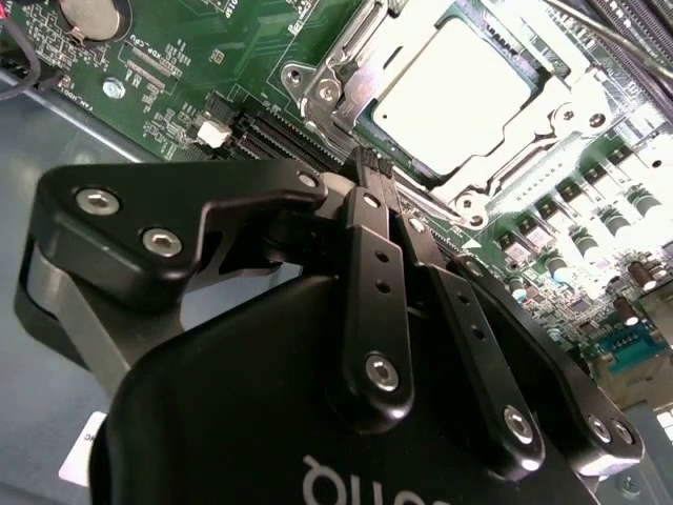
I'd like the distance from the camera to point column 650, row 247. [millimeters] 181mm
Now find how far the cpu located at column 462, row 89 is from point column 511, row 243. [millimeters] 72mm
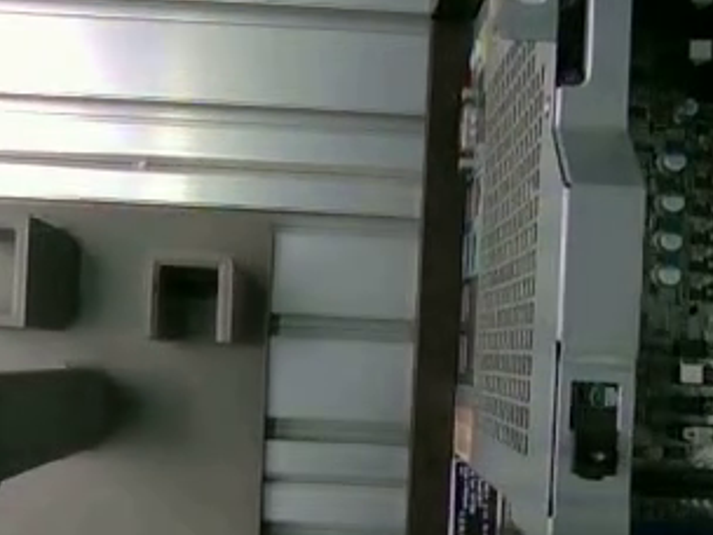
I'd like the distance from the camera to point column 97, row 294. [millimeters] 349mm
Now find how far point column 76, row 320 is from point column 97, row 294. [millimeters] 12mm
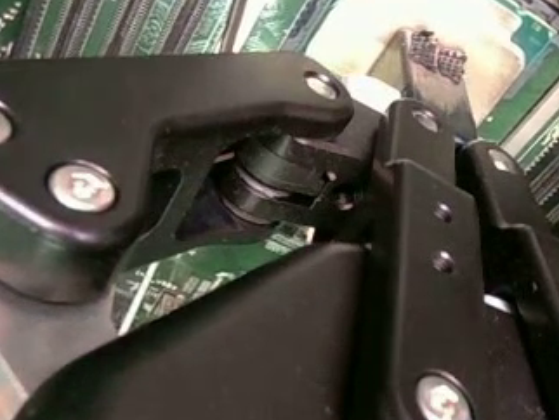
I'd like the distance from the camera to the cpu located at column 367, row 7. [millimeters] 143mm
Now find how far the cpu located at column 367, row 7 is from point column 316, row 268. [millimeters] 77mm
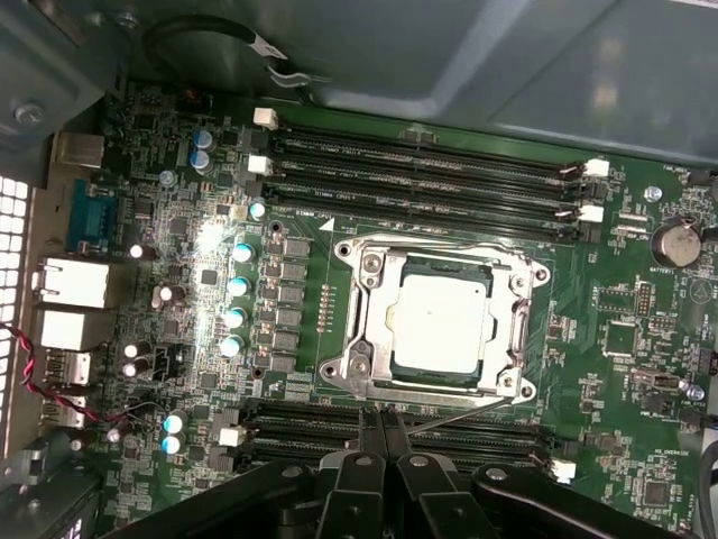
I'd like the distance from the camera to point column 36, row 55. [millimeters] 121mm
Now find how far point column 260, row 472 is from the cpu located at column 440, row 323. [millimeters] 120mm
